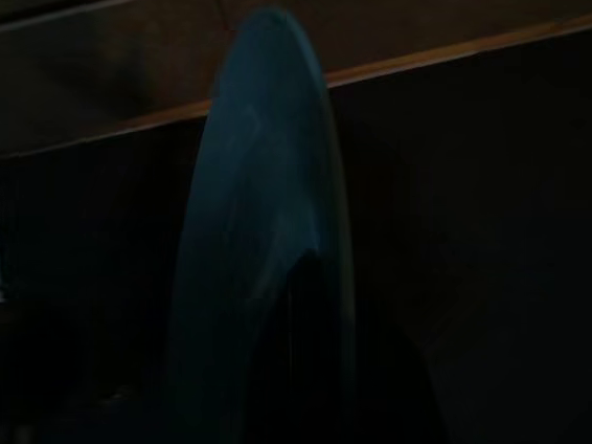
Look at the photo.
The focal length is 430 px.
Depth-wise, of point (x=484, y=6) and the teal plate @ (x=265, y=245), the nearer is the teal plate @ (x=265, y=245).
The camera is separated from point (x=164, y=24) by 16 in.
Of point (x=6, y=271) and point (x=189, y=88), the camera is farther from point (x=6, y=271).
The camera sees point (x=139, y=17) at a depth of 15 in.
In camera coordinates, point (x=189, y=251) has a depth of 9 in.
Point (x=407, y=27) has a depth from the camera of 20 in.
